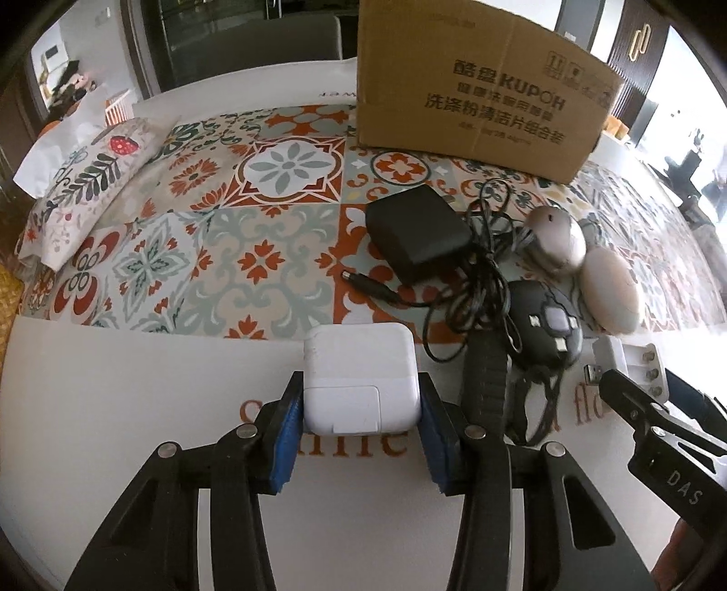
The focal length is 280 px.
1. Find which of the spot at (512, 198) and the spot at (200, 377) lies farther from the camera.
the spot at (512, 198)
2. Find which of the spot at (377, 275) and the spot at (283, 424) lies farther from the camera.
the spot at (377, 275)
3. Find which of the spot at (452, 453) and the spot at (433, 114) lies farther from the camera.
the spot at (433, 114)
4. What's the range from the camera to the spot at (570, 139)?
16.4 cm
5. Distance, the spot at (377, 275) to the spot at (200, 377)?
11.2 cm
